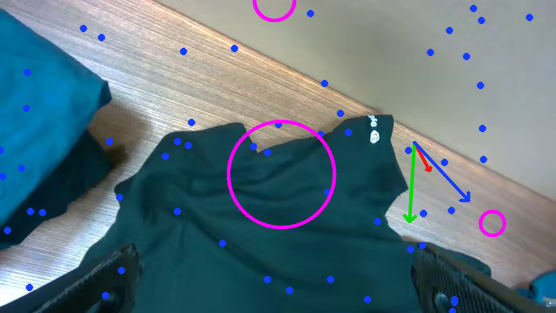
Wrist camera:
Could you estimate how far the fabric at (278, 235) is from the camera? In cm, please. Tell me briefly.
Relative to the camera, the fabric at (278, 235) sits at a depth of 36.7 cm.
